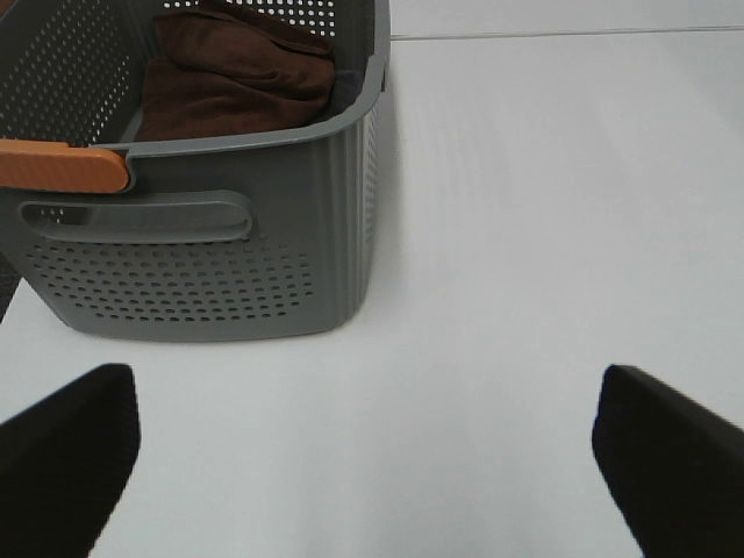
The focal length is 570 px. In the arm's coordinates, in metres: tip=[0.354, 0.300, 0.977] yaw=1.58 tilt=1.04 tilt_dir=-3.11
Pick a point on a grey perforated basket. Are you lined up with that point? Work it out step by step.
Grey perforated basket: at (233, 233)
Spot straight below the gripper: below the image
Offset right in the image ~ -0.070 m
Offset up in the image ~ 0.138 m
Image right, in the arm's axes = (cos(yaw), sin(yaw)) = (cos(1.58), sin(1.58)) = (-0.009, 1.000)
Image up, in the arm's axes = (-sin(yaw), cos(yaw)) = (-1.000, -0.009)
Move = offset right * image right + offset up * image up = -0.070 * (-0.009, 1.000) + 0.138 * (-1.000, -0.009) = (-0.137, -0.071) m
New position = tip + move = (0.354, 0.300) + (-0.137, -0.071) = (0.217, 0.229) m
Length of the move = sqrt((-0.137)**2 + (-0.071)**2) = 0.154 m
Lined up (within 0.02 m)? 0.154 >= 0.02, so no
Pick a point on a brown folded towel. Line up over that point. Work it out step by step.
Brown folded towel: at (233, 76)
Spot straight below the gripper: below the image
Offset right in the image ~ -0.118 m
Offset up in the image ~ 0.372 m
Image right, in the arm's axes = (cos(yaw), sin(yaw)) = (cos(1.58), sin(1.58)) = (-0.009, 1.000)
Image up, in the arm's axes = (-sin(yaw), cos(yaw)) = (-1.000, -0.009)
Move = offset right * image right + offset up * image up = -0.118 * (-0.009, 1.000) + 0.372 * (-1.000, -0.009) = (-0.371, -0.121) m
New position = tip + move = (0.354, 0.300) + (-0.371, -0.121) = (-0.017, 0.179) m
Length of the move = sqrt((-0.371)**2 + (-0.121)**2) = 0.390 m
Lined up already (within 0.02 m)? 0.390 >= 0.02, so no
